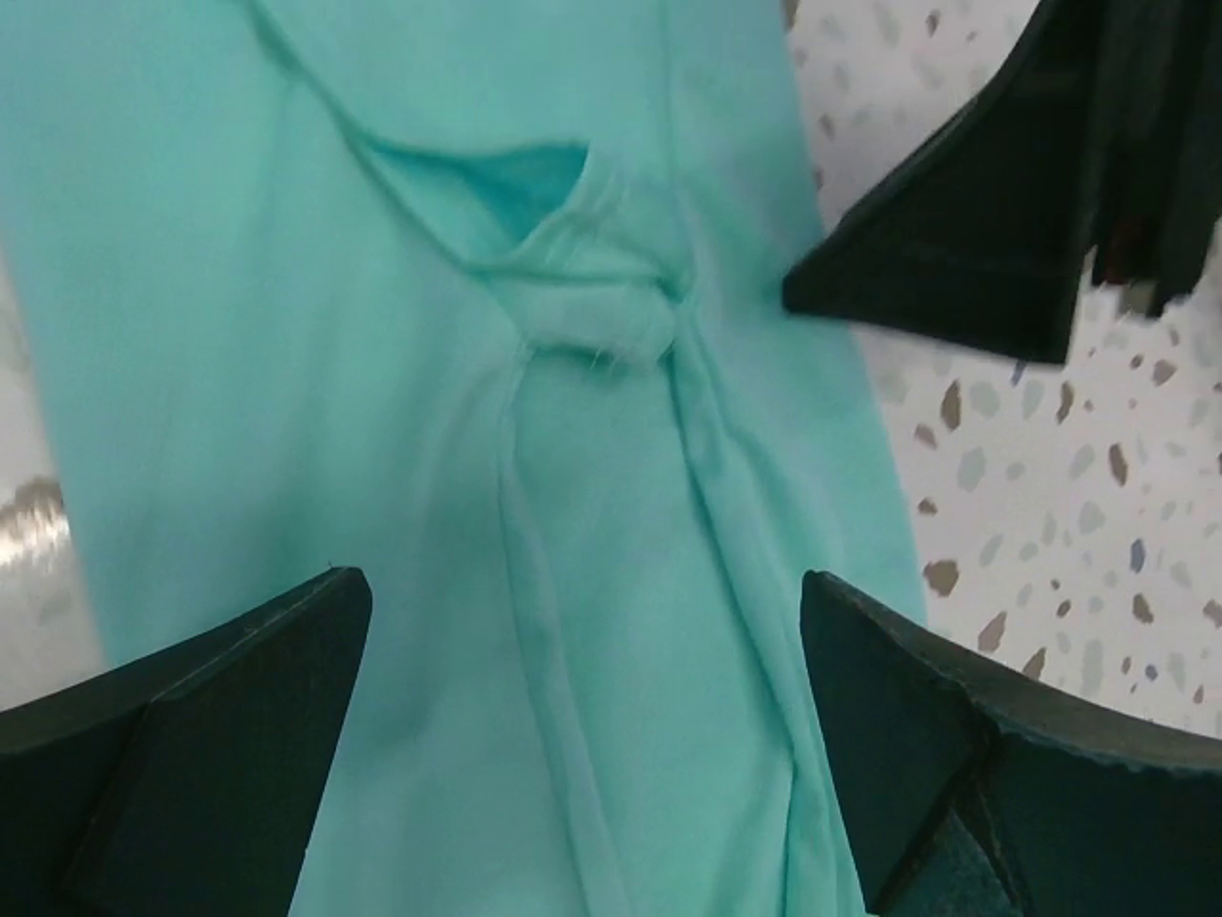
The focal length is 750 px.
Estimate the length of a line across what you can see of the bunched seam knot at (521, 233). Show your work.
True size ≈ 4.7 cm
Endpoints: (509, 314), (536, 146)
Apparent size = √((536 - 509)² + (314 - 146)²) = 170 px
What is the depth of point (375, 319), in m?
0.204
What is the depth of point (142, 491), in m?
0.178
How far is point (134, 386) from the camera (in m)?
0.178
